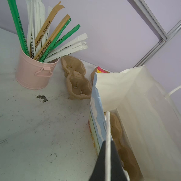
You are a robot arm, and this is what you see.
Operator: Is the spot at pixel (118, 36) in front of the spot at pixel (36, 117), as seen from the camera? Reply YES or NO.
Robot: NO
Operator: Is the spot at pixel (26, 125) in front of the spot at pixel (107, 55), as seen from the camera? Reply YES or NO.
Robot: YES
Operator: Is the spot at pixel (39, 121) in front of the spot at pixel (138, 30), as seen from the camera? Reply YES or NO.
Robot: YES
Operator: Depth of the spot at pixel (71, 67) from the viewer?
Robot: ~50.9 cm
